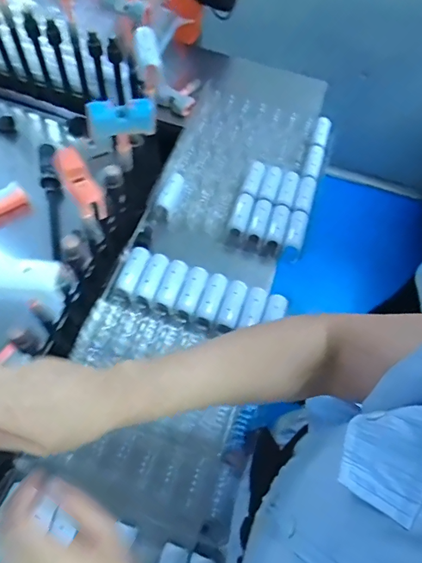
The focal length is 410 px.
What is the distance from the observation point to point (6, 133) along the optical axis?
0.793 m

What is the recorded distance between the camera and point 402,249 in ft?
6.097

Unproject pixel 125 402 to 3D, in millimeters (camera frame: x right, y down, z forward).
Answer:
(-68, 97, 326)

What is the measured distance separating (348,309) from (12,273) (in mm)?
1819

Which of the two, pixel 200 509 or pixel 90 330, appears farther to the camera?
pixel 90 330

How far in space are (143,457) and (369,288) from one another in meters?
1.625

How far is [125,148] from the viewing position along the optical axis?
0.532 metres

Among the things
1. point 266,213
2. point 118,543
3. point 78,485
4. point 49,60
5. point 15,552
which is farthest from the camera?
point 49,60

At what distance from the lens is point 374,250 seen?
1901 mm

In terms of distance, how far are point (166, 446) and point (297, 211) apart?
0.423 meters

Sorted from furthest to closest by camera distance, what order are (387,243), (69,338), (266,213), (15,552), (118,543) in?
1. (387,243)
2. (266,213)
3. (69,338)
4. (118,543)
5. (15,552)

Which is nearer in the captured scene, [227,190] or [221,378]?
[221,378]

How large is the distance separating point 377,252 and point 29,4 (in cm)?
163.2

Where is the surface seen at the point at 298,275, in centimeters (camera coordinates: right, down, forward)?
(37.3, -2.7, 174.2)

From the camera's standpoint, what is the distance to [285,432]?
52.0 centimetres

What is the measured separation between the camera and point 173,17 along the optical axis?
2.872ft

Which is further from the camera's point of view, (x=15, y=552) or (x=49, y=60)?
(x=49, y=60)

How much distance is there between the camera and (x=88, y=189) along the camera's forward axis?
41.8cm

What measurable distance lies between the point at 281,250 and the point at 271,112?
1.055 feet

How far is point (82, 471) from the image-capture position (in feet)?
1.572

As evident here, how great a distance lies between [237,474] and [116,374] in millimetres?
259

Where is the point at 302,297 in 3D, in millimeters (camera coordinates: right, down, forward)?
(410, 72, 1837)

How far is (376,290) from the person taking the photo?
6.286 feet
